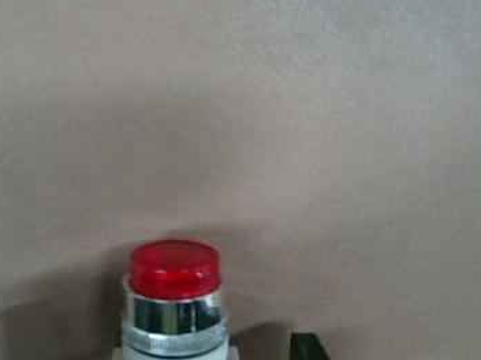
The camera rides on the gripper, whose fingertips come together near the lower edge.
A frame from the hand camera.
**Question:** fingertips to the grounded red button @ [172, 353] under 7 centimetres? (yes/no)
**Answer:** Yes.

